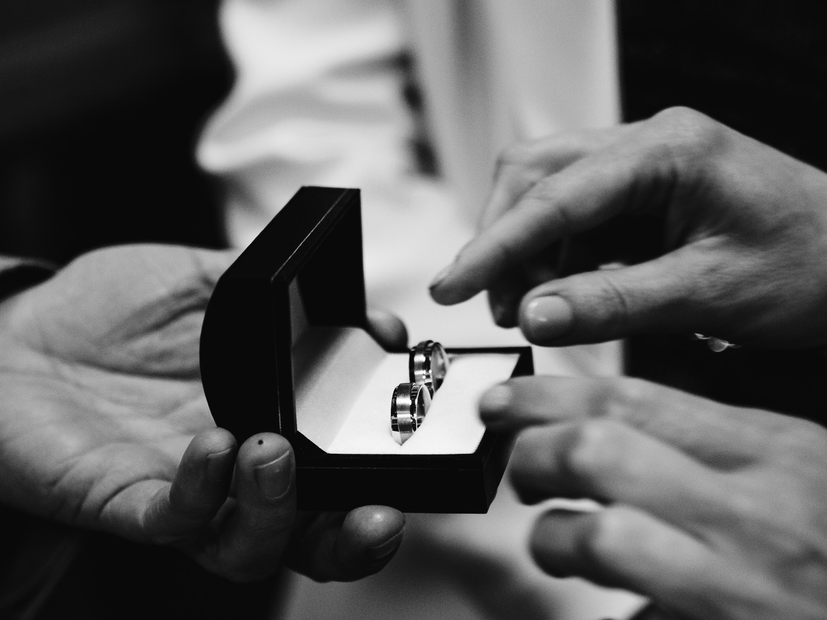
Question: 20 cm: is the black ring box at pixel (264, 364) wider than that? (Y/N)
Answer: N

Question: Tell me the distance from the viewpoint to the black ring box at pixel (264, 364). I need it in cm. No need to be exact.
Answer: 45 cm

